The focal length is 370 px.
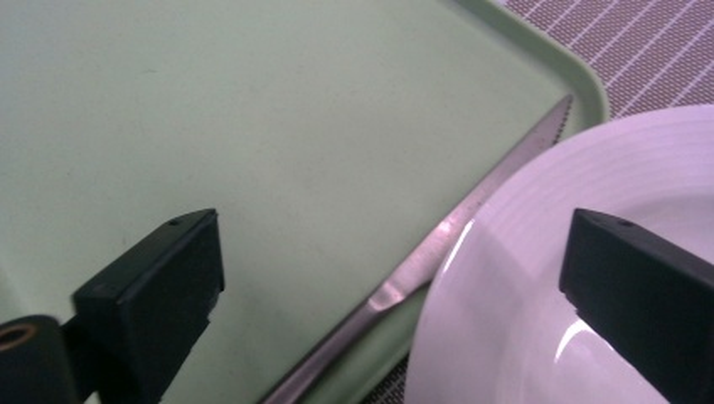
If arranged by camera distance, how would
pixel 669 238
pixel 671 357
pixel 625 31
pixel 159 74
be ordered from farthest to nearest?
pixel 159 74
pixel 625 31
pixel 669 238
pixel 671 357

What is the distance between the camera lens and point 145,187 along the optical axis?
17.9cm

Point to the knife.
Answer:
(447, 236)

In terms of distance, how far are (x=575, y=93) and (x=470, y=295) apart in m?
0.109

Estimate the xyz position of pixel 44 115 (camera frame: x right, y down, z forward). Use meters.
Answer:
(-0.169, -0.047, 0.197)

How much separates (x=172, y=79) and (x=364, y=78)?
10.3 centimetres

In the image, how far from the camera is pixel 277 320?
156 mm

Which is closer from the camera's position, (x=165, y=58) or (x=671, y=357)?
(x=671, y=357)

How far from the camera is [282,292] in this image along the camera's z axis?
0.522 ft

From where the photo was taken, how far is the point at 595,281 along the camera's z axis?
82 millimetres

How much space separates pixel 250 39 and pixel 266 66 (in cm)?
2.1

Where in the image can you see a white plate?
[541,278]

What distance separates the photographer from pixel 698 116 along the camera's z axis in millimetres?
126

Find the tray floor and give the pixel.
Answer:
[255,127]

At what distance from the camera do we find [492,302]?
122 mm

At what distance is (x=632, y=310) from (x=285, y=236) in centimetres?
12.7

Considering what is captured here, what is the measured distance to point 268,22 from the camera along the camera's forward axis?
19.7 cm

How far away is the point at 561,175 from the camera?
12.7cm

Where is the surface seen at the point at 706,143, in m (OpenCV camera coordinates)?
(0.121, -0.020, 0.125)

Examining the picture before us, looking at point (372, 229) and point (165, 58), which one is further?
point (165, 58)
